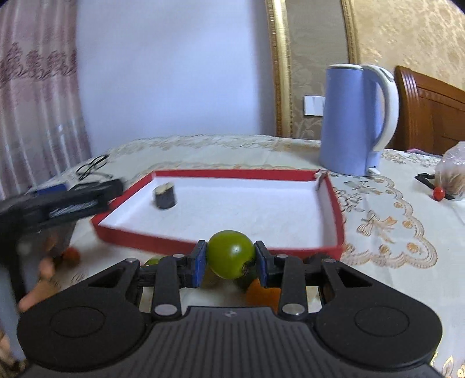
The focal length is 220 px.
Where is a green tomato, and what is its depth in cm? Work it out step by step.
Location: (230, 249)
Edge pixels: (215, 273), (242, 233)
Apparent size = √((242 − 215)² + (273 − 233)²) = 48 px
Physical size ≈ 3.0 cm
Depth = focal length × physical size ÷ apparent size = 220 × 3.0 ÷ 48 = 13.8 cm
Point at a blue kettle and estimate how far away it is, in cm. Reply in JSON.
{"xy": [356, 131], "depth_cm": 36.8}
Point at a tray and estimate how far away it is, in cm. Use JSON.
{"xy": [291, 210], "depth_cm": 30.6}
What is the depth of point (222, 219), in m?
0.30
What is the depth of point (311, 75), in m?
0.81
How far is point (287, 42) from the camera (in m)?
0.76
